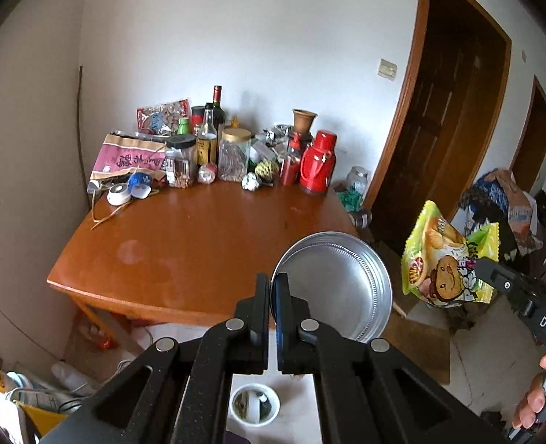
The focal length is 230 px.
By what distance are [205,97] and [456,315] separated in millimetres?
2012

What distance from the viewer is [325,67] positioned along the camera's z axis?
0.74m

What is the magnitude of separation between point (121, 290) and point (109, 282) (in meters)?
0.04

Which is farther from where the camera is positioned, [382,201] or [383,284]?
[382,201]

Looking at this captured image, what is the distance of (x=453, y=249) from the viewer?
0.431ft

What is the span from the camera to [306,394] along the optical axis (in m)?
0.80

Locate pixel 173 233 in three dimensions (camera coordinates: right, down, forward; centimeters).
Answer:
(-23.3, 2.6, 49.2)

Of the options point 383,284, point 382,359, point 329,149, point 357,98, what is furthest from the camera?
point 357,98

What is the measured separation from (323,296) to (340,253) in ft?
0.10

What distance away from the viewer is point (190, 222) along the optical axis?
0.53m

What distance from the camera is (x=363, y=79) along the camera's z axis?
2.534ft

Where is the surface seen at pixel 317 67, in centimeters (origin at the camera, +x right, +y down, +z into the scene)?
(17.8, -62.7, 74.6)

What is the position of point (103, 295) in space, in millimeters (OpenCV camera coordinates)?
(-326, 142, 327)

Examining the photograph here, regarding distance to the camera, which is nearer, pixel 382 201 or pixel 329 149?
pixel 329 149

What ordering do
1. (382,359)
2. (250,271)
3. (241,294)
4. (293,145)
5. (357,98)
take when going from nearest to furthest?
(382,359) < (241,294) < (250,271) < (293,145) < (357,98)

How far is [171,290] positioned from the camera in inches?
14.72

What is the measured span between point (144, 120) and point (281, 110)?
1.958 feet

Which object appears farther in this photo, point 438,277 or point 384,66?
point 384,66

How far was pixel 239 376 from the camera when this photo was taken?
84.1 centimetres

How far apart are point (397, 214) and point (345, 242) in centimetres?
205.3

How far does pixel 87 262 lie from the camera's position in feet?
1.22

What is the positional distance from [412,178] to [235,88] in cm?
159.6

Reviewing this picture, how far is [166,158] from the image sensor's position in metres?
0.58
